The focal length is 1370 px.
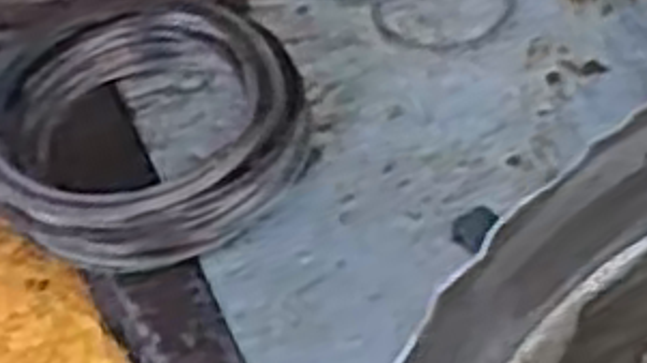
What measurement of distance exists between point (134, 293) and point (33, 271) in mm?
98

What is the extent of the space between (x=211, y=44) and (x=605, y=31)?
299 millimetres

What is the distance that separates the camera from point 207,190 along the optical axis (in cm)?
87.6

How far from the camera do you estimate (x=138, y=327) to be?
904 mm

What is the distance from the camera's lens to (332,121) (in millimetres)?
998

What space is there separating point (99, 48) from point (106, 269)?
18.3 centimetres

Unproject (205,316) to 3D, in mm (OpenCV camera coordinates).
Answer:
(-76, 87, 891)

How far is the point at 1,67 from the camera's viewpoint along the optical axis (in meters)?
0.965

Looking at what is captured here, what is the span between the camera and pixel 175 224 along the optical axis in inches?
34.97

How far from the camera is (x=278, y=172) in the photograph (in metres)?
0.906

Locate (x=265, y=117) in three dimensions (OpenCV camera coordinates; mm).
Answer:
(-38, -42, 899)

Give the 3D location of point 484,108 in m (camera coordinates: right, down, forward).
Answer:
(0.116, -0.053, 0.979)

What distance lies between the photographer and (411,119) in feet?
3.235

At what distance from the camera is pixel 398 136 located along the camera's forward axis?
0.976 m

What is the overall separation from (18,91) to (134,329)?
194 mm

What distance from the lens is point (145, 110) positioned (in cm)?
100.5
